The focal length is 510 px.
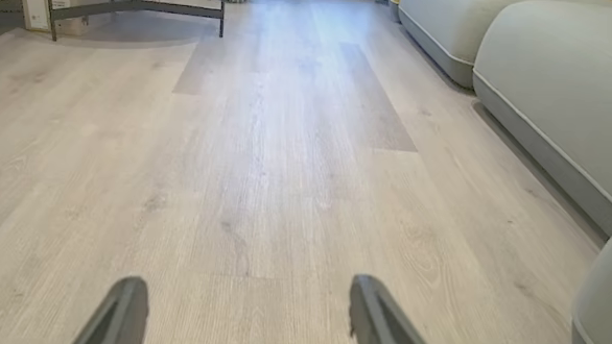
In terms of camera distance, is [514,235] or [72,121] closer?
[514,235]

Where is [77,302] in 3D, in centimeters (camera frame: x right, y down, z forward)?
(-36.4, 20.6, 76.3)

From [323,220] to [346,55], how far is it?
136.5 cm

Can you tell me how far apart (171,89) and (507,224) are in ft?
3.613

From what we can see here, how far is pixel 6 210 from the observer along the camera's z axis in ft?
3.176

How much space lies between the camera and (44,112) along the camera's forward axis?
1411mm

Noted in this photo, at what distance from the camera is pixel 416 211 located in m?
1.154

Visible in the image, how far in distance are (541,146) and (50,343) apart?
1198mm

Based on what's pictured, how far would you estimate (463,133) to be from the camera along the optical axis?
63.44 inches

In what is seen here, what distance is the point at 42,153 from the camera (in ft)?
3.918

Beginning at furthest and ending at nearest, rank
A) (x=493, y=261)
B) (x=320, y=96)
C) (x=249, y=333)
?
(x=320, y=96) > (x=493, y=261) > (x=249, y=333)

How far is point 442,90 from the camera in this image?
6.491 feet

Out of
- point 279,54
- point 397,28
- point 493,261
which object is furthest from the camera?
point 397,28

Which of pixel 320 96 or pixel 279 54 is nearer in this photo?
pixel 320 96

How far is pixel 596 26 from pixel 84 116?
1358mm

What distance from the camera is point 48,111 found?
1414 millimetres

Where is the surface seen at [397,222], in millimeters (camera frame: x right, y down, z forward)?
(191, 109, 1102)

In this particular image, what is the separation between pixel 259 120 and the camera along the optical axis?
1529 millimetres

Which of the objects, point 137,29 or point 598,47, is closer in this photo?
point 598,47

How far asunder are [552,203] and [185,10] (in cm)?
177.7

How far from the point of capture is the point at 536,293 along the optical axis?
0.935 metres

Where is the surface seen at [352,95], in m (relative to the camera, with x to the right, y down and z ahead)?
(0.154, -0.264, 1.835)

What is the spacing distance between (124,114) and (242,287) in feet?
2.710
